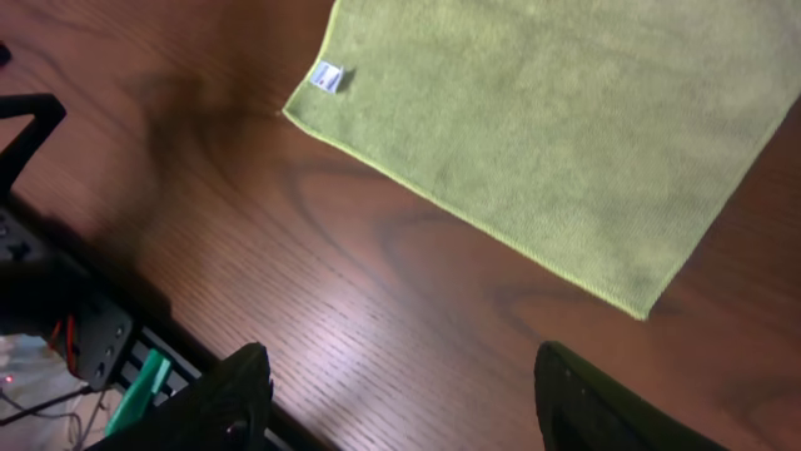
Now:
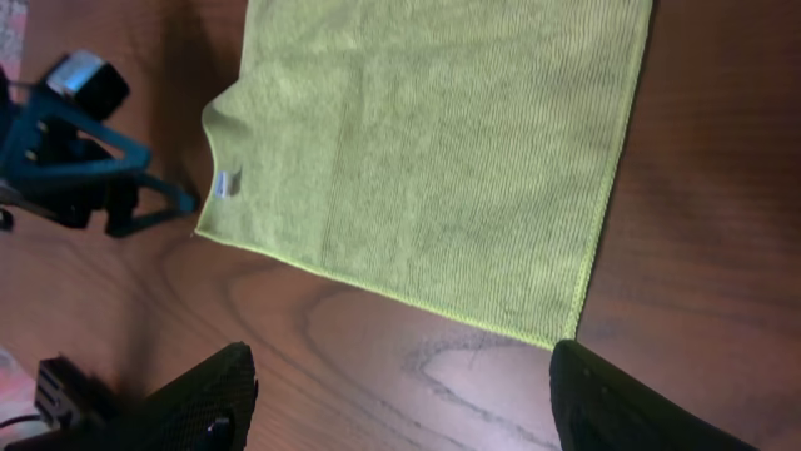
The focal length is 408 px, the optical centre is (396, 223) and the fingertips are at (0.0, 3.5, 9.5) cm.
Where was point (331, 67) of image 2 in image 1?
[500, 19]
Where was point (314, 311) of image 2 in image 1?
[405, 228]
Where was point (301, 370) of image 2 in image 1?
[368, 275]
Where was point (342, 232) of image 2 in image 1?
[462, 168]
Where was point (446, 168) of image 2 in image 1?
[586, 151]
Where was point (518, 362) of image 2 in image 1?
[601, 318]
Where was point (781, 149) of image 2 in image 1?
out of view
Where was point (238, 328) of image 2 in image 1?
[301, 220]
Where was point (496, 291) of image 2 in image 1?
[602, 260]
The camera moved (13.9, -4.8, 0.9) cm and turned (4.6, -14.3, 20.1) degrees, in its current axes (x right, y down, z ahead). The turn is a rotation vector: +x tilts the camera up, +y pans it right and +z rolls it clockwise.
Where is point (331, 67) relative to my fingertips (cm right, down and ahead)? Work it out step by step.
Match in image 1: (500, 19)
Lens distortion: small
Corrected for the turn = (500, 19) rotated by (-4.6, 14.3, -20.1) degrees = (532, 3)
Parallax in x = 532 − 331 = 201 px
Pixels from centre = 532 − 396 = 136 px
Depth = (focal length × move right − pixels from centre × move ahead) / parallax = (408 × 13.9 − 136 × 0.9) / 201 = (5671.2 − 122.4) / 201 = 5548.8 / 201 = 27.6 cm
Right of the camera ≈ -4.5 cm
Down from the camera ≈ -10.7 cm
Offset = (right, down, depth) − fingertips = (-4.5, -10.7, 27.6) − (0.0, 3.5, 9.5) = (-4.5, -14.2, 18.1) cm
Would the fingertips close on that exact spot? no
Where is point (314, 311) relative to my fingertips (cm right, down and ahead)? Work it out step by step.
Match in image 1: (405, 228)
Lens distortion: small
Corrected for the turn = (405, 228) rotated by (-4.6, 14.3, -20.1) degrees = (515, 239)
Parallax in x = 515 − 314 = 201 px
Pixels from centre = 515 − 396 = 119 px
Depth = (focal length × move right − pixels from centre × move ahead) / parallax = (408 × 13.9 − 119 × 0.9) / 201 = (5671.2 − 107.1) / 201 = 5564.1 / 201 = 27.7 cm
Right of the camera = (x − centre x) × depth / focal length = (314 − 396) × 27.7 / 408 = -5.6 cm
Down from the camera = (y − centre y) × depth / focal length = (311 − 223) × 27.7 / 408 = 6.0 cm
Offset = (right, down, depth) − fingertips = (-5.6, 6.0, 27.7) − (0.0, 3.5, 9.5) = (-5.6, 2.5, 18.2) cm
Would the fingertips close on that exact spot? no
